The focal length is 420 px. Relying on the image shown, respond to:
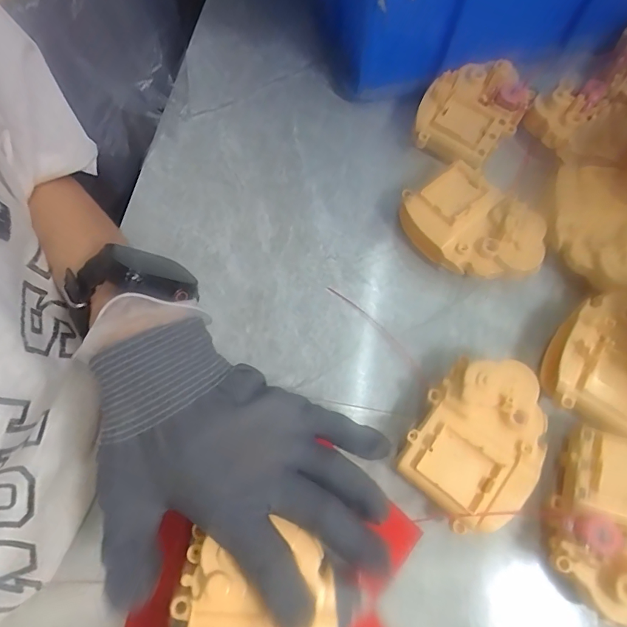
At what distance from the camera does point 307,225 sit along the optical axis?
1.095ft

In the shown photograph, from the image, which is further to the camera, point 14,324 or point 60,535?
point 60,535

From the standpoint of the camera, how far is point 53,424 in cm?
27.0

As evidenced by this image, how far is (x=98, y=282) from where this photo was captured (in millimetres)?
209

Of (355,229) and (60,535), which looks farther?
(355,229)

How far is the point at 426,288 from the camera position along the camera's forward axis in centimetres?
31.8

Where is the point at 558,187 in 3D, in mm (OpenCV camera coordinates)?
(184, -95, 319)

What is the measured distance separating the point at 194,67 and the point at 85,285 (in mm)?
283

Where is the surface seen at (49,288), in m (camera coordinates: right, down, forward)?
(-0.151, -0.014, 0.243)

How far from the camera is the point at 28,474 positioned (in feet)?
0.85

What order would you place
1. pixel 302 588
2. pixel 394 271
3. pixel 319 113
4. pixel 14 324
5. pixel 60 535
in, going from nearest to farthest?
pixel 302 588, pixel 14 324, pixel 60 535, pixel 394 271, pixel 319 113

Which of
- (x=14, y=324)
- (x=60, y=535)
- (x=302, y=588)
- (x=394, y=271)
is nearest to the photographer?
(x=302, y=588)

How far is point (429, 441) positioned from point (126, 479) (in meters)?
0.17

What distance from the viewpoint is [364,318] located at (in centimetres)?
31.0

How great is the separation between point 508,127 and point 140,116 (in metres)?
0.30

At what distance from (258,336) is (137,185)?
0.17m

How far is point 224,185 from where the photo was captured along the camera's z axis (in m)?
0.35

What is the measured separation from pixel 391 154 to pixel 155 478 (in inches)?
11.87

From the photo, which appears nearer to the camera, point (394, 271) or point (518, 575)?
point (518, 575)

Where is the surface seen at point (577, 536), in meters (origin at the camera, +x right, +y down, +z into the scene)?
(0.146, 0.124, 0.235)

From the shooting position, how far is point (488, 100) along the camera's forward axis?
343mm

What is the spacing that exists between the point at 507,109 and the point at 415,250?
5.52 inches

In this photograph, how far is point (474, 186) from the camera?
313 millimetres
